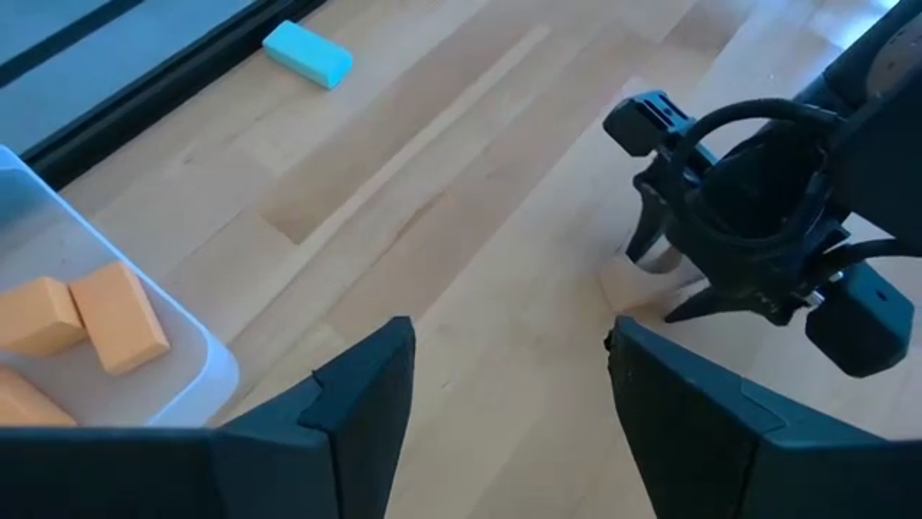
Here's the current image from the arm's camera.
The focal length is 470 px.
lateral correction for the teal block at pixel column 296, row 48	left 5.5 inches
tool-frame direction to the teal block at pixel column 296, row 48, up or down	up
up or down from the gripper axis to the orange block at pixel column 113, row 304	down
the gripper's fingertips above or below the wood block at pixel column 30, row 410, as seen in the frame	above
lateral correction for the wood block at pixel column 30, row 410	left 8.8 inches
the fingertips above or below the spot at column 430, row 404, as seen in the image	above
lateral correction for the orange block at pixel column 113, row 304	left 8.2 inches
